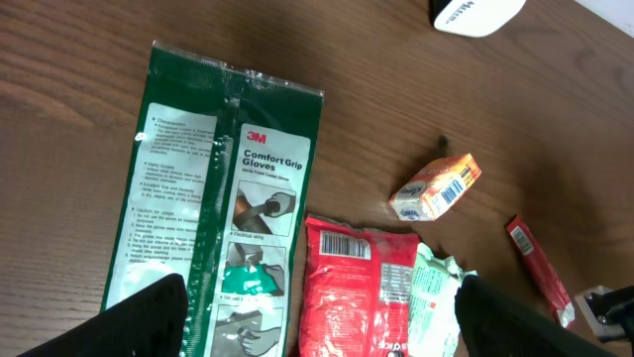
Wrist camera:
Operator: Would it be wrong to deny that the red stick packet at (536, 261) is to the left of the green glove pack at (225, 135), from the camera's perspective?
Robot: no
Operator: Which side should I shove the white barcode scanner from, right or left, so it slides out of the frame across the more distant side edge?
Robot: right
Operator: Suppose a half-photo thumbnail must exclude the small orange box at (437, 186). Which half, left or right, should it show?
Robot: left
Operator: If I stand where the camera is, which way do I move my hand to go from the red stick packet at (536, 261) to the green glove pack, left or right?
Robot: left
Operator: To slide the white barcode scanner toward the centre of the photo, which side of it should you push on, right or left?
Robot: right
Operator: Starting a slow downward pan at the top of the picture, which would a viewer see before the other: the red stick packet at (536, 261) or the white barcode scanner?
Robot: the white barcode scanner
